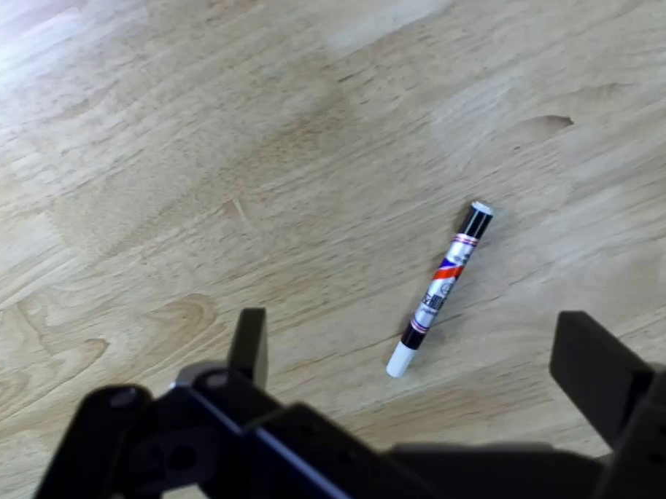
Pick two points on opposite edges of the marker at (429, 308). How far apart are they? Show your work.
Real span ≈ 14.6 cm
Edges: (393, 377), (484, 205)
Apparent span = √((484 − 393)² + (377 − 205)²) = 195 px
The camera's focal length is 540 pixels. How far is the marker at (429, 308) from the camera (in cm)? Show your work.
Distance from the camera = focal length × real span / apparent span = 540 × 14.6 / 195 = 40.4 cm
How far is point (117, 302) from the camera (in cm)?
41.2
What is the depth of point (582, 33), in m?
0.326
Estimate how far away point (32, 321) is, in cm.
42.2
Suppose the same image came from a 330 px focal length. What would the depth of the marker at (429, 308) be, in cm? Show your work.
Distance from the camera = focal length × real span / apparent span = 330 × 14.6 / 195 = 24.7 cm
